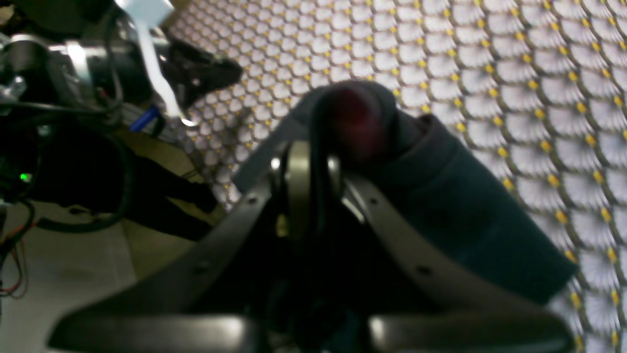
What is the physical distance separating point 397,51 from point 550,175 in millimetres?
188

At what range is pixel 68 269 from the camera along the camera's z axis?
4.479 ft

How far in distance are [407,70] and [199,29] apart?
0.40 metres

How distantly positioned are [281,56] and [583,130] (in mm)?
333

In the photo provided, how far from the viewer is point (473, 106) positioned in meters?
0.24

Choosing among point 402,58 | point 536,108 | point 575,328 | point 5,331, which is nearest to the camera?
point 575,328

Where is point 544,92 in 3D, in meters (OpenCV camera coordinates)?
(0.193, -0.071, 0.222)

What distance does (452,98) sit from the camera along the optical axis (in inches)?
10.03

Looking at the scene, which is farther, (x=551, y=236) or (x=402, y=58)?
(x=402, y=58)

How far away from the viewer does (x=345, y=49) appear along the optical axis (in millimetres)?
328

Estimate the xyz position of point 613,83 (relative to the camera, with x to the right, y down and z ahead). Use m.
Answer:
(0.232, -0.072, 0.203)

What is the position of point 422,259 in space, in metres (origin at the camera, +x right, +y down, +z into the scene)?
(0.025, 0.019, 0.062)

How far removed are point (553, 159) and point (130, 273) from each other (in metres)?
1.93

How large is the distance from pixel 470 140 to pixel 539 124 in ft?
0.17

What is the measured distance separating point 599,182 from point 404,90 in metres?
0.17

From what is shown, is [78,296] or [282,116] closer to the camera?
[282,116]

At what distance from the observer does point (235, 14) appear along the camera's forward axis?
0.45 meters

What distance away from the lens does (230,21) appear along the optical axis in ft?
1.49

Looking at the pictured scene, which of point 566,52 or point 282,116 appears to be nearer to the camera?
point 566,52

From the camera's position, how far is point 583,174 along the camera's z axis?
7.72 inches

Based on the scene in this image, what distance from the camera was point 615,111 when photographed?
19.8 cm

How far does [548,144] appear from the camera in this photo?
0.692ft

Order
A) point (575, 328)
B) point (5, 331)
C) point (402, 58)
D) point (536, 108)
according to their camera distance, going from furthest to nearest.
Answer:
point (5, 331), point (402, 58), point (536, 108), point (575, 328)
